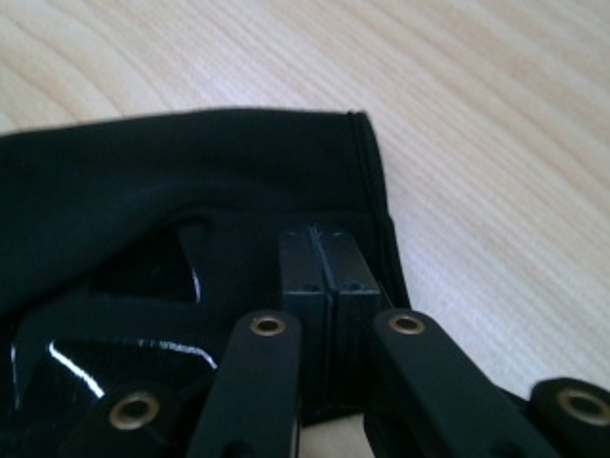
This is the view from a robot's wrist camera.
- Taking depth into account, what's the distance between the spot at pixel x=63, y=115 and the spot at pixel x=412, y=254? Roughly is fine. Reply in plain English.
- Approximately 12 centimeters.
- Depth to the spot at pixel x=517, y=100, please. Roughly is fine. Reply in plain English.
- The spot at pixel x=517, y=100 sits about 15 centimeters away.
- Say how far the spot at pixel x=517, y=287 is from the spot at pixel x=488, y=350. Roughly is fine. Reply in plain English.
- The distance is about 2 centimeters.
- In this photo, does the spot at pixel x=488, y=350 lie less than 20 centimeters from the point the shot was taken from?
- Yes.
